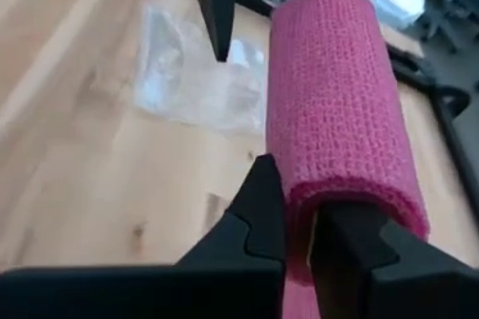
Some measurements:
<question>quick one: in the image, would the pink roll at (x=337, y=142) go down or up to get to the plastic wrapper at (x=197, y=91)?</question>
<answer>up</answer>
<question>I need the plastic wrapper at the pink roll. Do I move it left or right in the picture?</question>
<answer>right</answer>
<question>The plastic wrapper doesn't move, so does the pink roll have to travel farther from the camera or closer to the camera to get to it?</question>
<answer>farther</answer>
